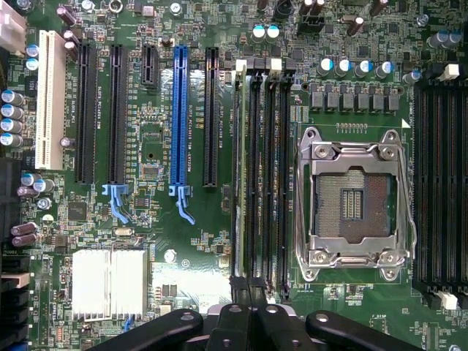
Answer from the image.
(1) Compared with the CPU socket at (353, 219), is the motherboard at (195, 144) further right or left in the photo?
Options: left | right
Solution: left
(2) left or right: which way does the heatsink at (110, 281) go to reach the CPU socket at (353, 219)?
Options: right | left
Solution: right
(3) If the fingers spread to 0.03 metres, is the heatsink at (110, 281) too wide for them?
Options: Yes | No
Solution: Yes
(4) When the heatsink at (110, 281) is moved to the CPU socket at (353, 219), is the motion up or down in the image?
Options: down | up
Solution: up
